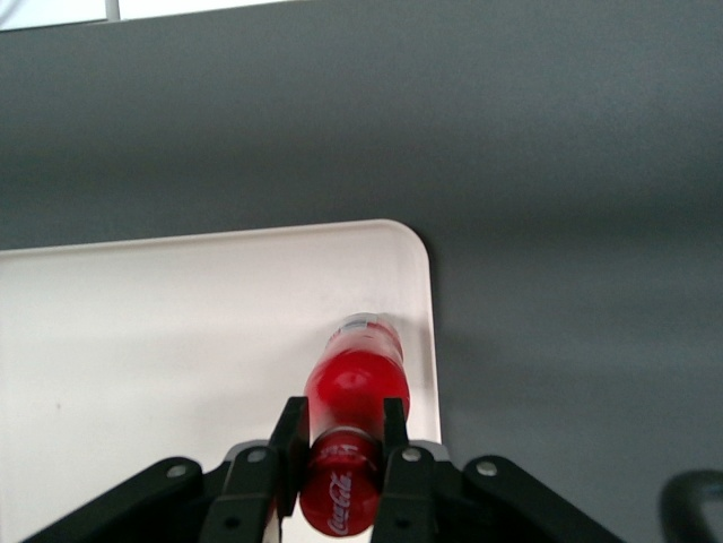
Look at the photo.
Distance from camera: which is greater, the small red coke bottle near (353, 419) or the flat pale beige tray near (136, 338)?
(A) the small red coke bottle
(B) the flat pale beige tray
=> B
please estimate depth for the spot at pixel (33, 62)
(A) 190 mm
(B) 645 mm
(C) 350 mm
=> C
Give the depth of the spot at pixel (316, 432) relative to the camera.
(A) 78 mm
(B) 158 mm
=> B
